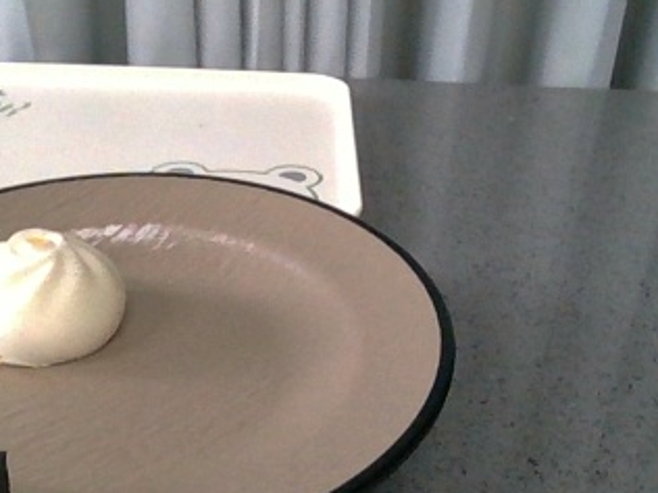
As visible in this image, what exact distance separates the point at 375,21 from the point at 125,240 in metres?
0.403

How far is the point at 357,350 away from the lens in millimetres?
282

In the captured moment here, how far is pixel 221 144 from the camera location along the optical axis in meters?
0.542

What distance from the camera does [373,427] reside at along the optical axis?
0.770ft

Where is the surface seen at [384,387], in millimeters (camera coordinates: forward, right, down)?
(254, 17, 43)

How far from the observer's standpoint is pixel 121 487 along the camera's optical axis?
23.3cm

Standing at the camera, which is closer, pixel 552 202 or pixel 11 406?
pixel 11 406

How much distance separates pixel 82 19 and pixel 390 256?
1.597ft

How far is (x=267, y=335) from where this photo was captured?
1.010 ft

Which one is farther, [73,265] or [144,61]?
[144,61]

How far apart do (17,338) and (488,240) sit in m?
0.261

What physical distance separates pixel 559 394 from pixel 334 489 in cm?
15.2

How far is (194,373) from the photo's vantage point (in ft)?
0.940

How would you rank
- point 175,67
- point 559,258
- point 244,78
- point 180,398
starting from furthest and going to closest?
point 175,67 → point 244,78 → point 559,258 → point 180,398

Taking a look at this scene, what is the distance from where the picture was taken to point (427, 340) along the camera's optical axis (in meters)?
0.272

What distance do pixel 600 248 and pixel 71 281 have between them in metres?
0.284

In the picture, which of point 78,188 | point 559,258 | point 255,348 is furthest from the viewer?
point 559,258

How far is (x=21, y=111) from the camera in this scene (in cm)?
58.5

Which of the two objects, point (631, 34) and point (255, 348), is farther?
point (631, 34)

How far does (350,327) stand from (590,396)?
10.5cm

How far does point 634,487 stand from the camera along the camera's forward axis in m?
0.284

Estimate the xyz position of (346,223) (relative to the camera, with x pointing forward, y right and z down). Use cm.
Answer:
(34.2, 0.7, -0.9)

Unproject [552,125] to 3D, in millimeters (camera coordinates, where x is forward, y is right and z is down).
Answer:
(627, 163, -88)
